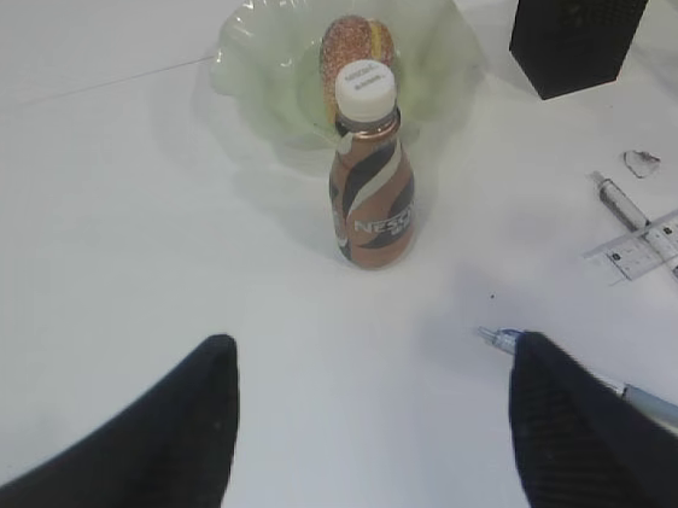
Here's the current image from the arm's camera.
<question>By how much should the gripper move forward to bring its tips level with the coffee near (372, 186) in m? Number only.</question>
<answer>0.240</answer>
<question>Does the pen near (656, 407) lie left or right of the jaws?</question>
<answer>right</answer>
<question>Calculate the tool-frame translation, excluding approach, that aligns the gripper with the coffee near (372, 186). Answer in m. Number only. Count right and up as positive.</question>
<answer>0.002, -0.037</answer>
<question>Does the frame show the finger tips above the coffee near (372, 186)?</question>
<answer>no</answer>
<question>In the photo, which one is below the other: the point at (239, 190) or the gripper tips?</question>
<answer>the gripper tips</answer>
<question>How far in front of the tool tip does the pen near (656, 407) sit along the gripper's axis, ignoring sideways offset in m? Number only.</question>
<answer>0.202</answer>
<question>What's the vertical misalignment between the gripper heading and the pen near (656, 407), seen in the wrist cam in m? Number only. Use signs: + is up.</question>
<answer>-0.167</answer>
